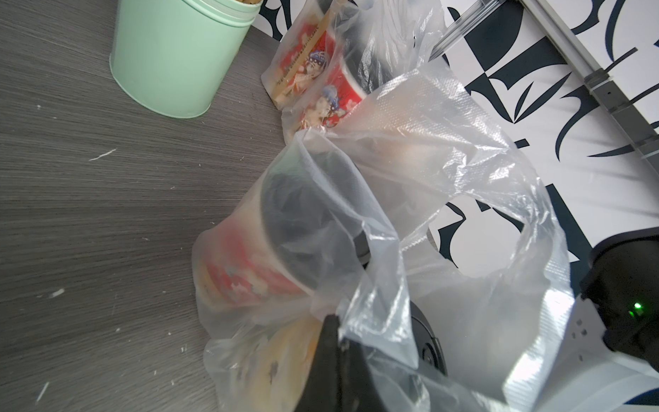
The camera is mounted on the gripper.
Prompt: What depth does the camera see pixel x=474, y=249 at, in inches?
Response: 26.0 in.

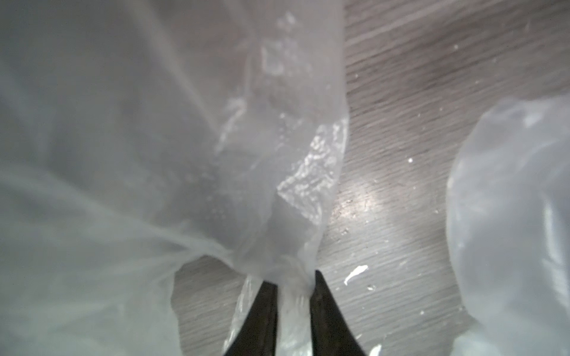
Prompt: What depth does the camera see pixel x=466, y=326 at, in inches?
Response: 4.9 in.

